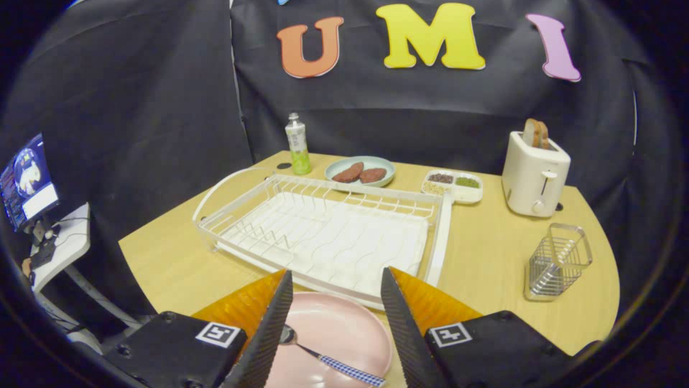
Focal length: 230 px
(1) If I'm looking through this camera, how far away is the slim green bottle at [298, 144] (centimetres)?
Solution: 65.8
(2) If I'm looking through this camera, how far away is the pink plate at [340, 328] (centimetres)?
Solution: 23.4
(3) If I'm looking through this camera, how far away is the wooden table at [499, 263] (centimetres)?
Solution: 30.9
